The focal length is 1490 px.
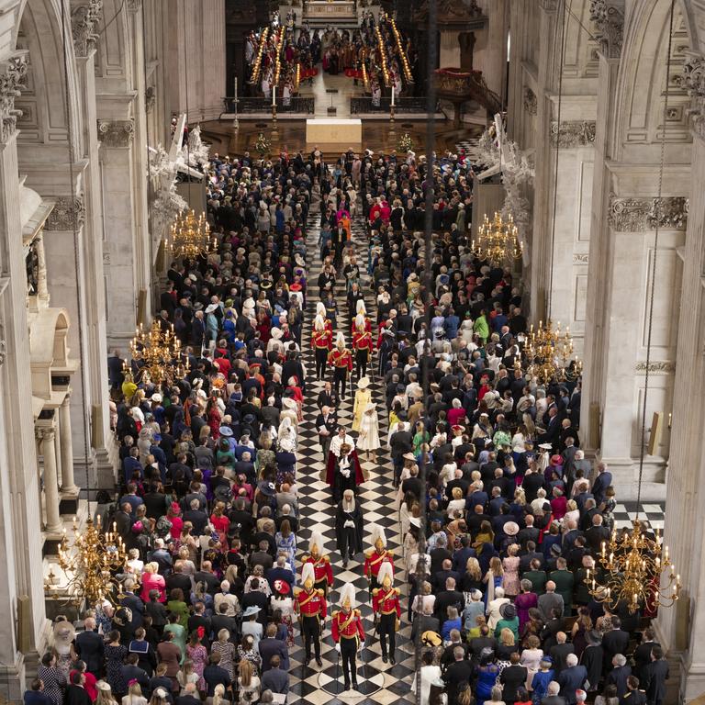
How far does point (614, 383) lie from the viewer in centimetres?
2359

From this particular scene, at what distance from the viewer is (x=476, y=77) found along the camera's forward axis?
1916 inches

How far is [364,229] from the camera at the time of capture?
3997 cm

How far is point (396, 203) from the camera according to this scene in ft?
124

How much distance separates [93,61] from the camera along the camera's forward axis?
2400 cm

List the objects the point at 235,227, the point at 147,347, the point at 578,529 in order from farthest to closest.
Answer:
1. the point at 235,227
2. the point at 147,347
3. the point at 578,529

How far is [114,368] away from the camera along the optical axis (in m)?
26.8

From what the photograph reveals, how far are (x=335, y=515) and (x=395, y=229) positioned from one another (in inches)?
601

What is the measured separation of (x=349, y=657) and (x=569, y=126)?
43.2 ft

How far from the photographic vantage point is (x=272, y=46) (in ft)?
189

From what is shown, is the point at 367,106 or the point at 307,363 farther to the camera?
the point at 367,106

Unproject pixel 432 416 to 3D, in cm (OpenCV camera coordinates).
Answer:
(133, 105, 2456)

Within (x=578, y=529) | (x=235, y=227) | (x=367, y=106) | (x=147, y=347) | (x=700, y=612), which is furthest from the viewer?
(x=367, y=106)

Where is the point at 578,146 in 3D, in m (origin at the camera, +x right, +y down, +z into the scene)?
(4.36, -3.97, 28.67)

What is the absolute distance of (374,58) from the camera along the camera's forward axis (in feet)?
191

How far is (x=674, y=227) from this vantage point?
22.9 m

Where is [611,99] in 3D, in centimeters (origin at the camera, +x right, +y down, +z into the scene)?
(396, -386, 2269)

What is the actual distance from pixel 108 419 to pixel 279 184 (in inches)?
682

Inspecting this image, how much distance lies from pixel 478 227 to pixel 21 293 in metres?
18.5

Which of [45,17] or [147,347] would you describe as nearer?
[45,17]

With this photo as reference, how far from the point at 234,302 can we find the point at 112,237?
9.53 feet

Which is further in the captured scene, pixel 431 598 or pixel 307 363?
pixel 307 363

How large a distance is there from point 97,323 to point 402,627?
7.14m
